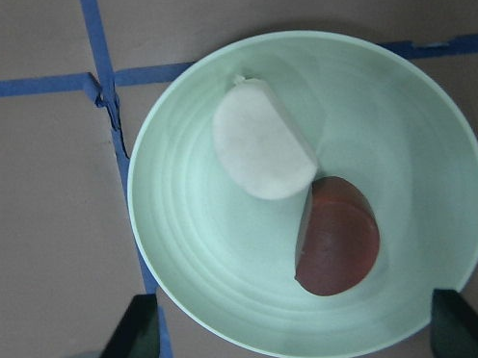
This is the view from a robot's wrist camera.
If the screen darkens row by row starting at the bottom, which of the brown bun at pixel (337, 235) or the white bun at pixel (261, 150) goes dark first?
the brown bun
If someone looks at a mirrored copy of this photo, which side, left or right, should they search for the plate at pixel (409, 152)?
left
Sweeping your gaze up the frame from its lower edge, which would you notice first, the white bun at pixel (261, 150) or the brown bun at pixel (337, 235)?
the brown bun
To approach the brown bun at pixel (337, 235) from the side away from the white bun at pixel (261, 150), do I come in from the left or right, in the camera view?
right
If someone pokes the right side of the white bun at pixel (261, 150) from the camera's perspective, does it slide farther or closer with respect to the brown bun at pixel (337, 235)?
farther
